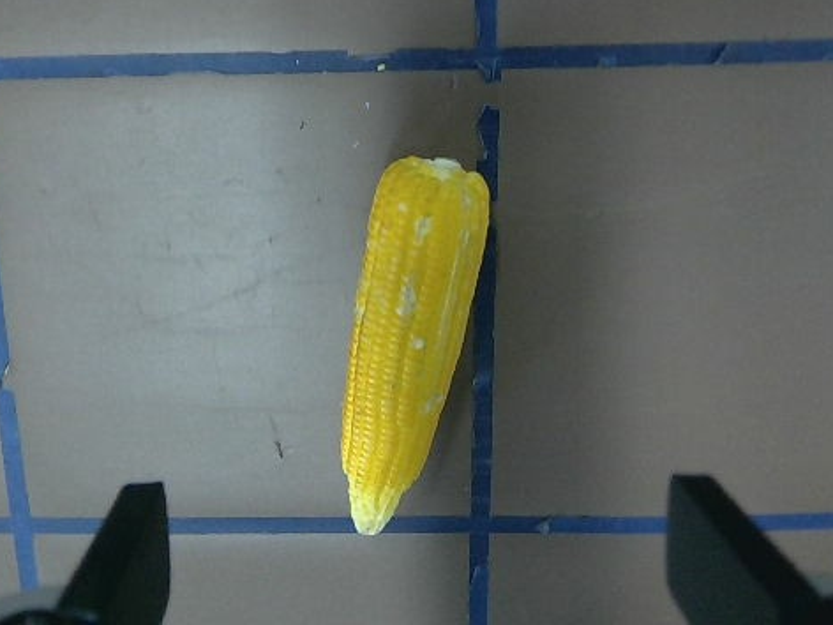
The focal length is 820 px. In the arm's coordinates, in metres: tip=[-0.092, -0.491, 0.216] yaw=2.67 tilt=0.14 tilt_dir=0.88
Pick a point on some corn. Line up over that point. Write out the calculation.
Corn: pixel (426, 235)
Where the gripper would land: (391, 233)
Gap right in the picture: about 0.015 m
Gap up in the picture: about 0.000 m
Picture right, in the arm's axes = (cos(yaw), sin(yaw)) = (cos(2.67), sin(2.67)) = (-0.891, 0.454)
Picture up, in the arm's axes = (-sin(yaw), cos(yaw)) = (-0.454, -0.891)
Move = gap right * picture right + gap up * picture up = 0.015 * (-0.891, 0.454) + 0.000 * (-0.454, -0.891) = (-0.013, 0.007) m
New position = tip + move = (-0.092, -0.491) + (-0.013, 0.007) = (-0.105, -0.484) m
Length of the move = sqrt((-0.013)^2 + 0.007^2) = 0.015 m
Already lined up (within 0.02 m)? 0.015 < 0.02, so yes
